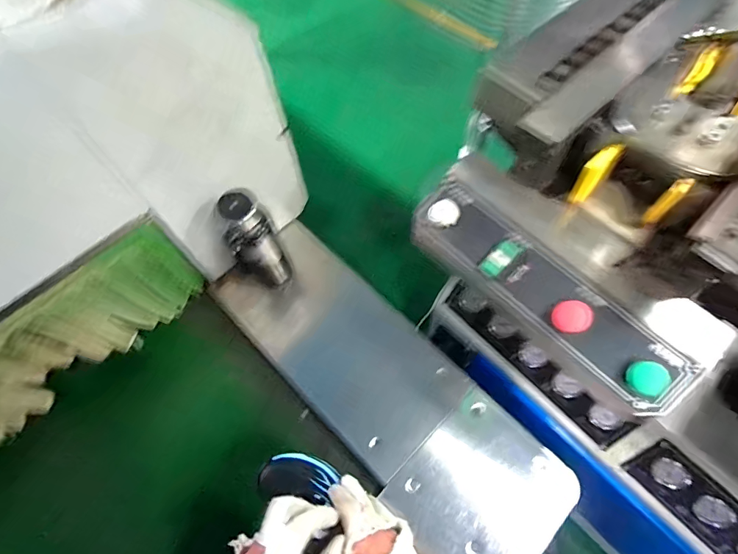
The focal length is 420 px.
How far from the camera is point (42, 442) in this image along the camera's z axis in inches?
31.74

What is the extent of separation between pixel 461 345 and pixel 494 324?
12.6 centimetres

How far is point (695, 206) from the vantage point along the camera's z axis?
520mm

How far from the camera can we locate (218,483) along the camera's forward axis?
87.3 centimetres

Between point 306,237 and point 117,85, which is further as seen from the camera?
point 306,237

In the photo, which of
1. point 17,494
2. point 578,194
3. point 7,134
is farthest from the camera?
point 17,494

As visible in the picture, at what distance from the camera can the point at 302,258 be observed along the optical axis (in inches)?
38.21

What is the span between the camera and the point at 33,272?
2.017ft

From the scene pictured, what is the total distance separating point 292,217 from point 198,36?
0.428 metres

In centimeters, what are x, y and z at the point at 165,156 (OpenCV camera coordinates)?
(-29.5, -17.6, 63.1)

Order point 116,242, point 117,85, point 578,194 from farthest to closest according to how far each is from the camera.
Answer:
1. point 116,242
2. point 578,194
3. point 117,85

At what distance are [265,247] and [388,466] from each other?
44.1 centimetres

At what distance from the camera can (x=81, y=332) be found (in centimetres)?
75.3

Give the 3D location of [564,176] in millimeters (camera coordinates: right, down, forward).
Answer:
(282, -144, 600)

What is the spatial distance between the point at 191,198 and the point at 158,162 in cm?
9.2

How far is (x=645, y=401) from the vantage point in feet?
1.649

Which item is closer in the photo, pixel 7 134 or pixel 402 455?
pixel 7 134

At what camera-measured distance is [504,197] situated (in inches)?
24.70

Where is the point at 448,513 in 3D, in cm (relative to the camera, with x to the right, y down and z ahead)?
(13.1, 38.7, 68.8)

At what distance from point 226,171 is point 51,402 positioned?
0.527m

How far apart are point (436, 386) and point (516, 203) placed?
0.358 metres

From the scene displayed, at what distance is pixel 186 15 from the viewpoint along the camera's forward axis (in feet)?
1.694

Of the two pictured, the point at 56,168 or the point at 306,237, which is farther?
the point at 306,237
